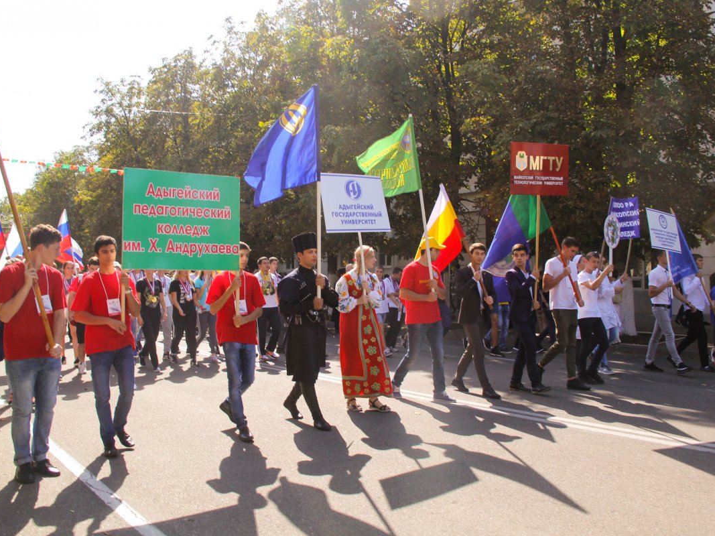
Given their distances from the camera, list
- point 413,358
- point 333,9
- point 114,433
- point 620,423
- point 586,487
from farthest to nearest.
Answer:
point 333,9 > point 413,358 > point 620,423 > point 114,433 > point 586,487

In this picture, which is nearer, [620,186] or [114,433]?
[114,433]

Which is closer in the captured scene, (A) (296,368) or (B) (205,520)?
(B) (205,520)

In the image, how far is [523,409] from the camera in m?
7.67

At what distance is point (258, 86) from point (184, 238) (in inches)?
887

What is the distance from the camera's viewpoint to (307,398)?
675 centimetres

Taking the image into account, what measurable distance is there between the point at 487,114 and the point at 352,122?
448 centimetres

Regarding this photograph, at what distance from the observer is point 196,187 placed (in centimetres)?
621

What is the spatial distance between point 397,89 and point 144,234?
13.5 metres

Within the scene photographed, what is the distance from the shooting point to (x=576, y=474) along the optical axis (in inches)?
206

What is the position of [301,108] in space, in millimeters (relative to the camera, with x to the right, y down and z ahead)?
(-590, -1667, 7202)

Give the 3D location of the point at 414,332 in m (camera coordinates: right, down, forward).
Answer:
(0.68, 0.77, 8.24)

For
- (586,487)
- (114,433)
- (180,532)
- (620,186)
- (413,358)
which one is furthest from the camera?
(620,186)

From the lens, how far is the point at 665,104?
14238 mm

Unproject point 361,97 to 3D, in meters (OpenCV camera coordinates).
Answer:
(0.10, -4.54, 18.34)

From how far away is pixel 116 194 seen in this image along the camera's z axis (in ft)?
124

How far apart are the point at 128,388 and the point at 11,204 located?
186 cm

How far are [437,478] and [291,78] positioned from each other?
62.1ft

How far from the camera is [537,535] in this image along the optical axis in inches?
159

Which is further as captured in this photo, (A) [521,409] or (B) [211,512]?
(A) [521,409]

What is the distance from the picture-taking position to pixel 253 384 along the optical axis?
9365 mm

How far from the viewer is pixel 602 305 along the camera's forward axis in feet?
34.2

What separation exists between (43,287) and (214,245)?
158 centimetres
